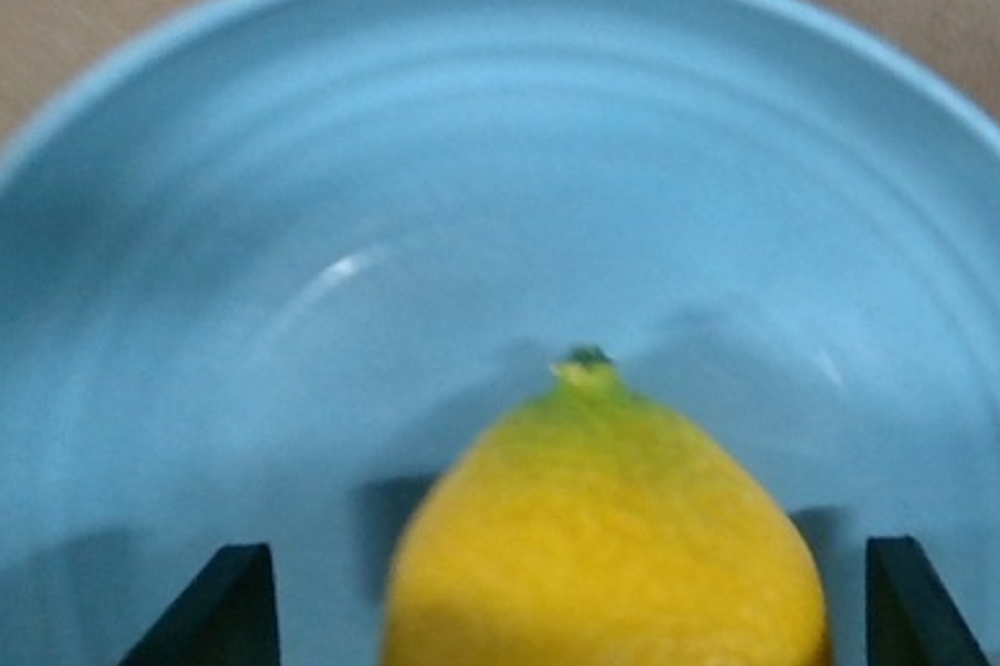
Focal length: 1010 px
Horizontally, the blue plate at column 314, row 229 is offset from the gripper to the left.
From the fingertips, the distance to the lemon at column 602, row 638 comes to 0.057 m.
